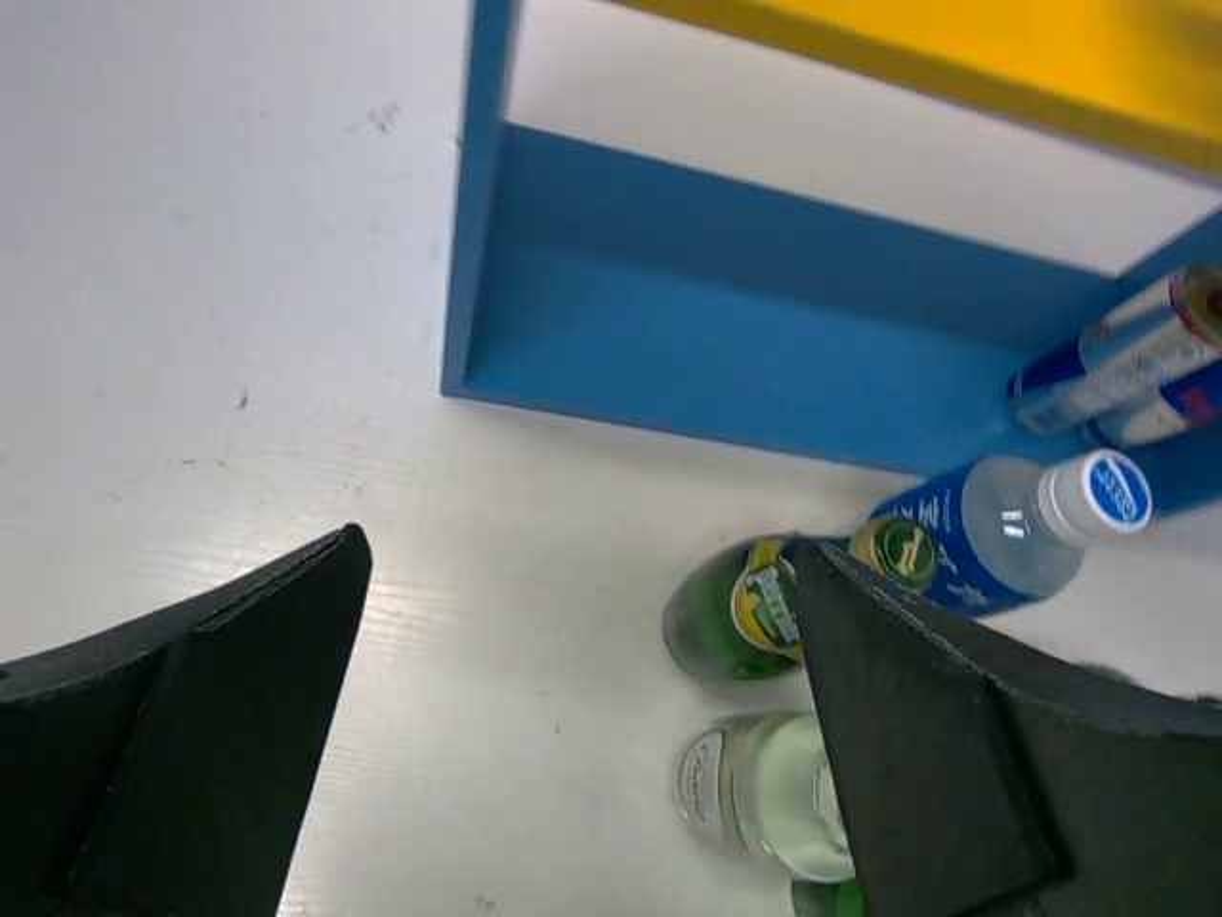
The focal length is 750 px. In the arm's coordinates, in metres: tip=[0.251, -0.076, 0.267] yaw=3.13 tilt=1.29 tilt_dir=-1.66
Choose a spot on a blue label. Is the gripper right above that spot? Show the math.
Blue label: pixel (965, 587)
Going straight down, the gripper lands at: (460, 683)
Error right in the image ≈ 0.185 m
Error up in the image ≈ 0.030 m
Image right, in the arm's axes = (cos(yaw), sin(yaw)) = (cos(3.13), sin(3.13)) = (-1.000, 0.012)
Image up, in the arm's axes = (-sin(yaw), cos(yaw)) = (-0.012, -1.000)
Move = error right × image right + error up × image up = 0.185 × (-1.000, 0.012) + 0.030 × (-0.012, -1.000) = (-0.185, -0.028) m
New position = tip + move = (0.251, -0.076) + (-0.185, -0.028) = (0.066, -0.104) m
Length of the move = √((-0.185)² + (-0.028)²) = 0.187 m
Lined up (within 0.02 m)? 0.187 ≥ 0.02, so no
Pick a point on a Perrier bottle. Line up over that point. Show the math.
Perrier bottle: pixel (732, 619)
Going straight down, the gripper lands at: (460, 683)
Error right in the image ≈ 0.105 m
Error up in the image ≈ 0.021 m
Image right, in the arm's axes = (cos(yaw), sin(yaw)) = (cos(3.13), sin(3.13)) = (-1.000, 0.012)
Image up, in the arm's axes = (-sin(yaw), cos(yaw)) = (-0.012, -1.000)
Move = error right × image right + error up × image up = 0.105 × (-1.000, 0.012) + 0.021 × (-0.012, -1.000) = (-0.105, -0.020) m
New position = tip + move = (0.251, -0.076) + (-0.105, -0.020) = (0.146, -0.096) m
Length of the move = √((-0.105)² + (-0.020)²) = 0.107 m
Lined up before moving (within 0.02 m)? 0.107 ≥ 0.02, so no
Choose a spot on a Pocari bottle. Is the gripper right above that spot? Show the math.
Pocari bottle: pixel (1016, 524)
Going straight down, the gripper lands at: (460, 683)
Error right in the image ≈ 0.187 m
Error up in the image ≈ 0.048 m
Image right, in the arm's axes = (cos(yaw), sin(yaw)) = (cos(3.13), sin(3.13)) = (-1.000, 0.012)
Image up, in the arm's axes = (-sin(yaw), cos(yaw)) = (-0.012, -1.000)
Move = error right × image right + error up × image up = 0.187 × (-1.000, 0.012) + 0.048 × (-0.012, -1.000) = (-0.188, -0.046) m
New position = tip + move = (0.251, -0.076) + (-0.188, -0.046) = (0.063, -0.122) m
Length of the move = √((-0.188)² + (-0.046)²) = 0.194 m
Lined up (within 0.02 m)? 0.194 ≥ 0.02, so no
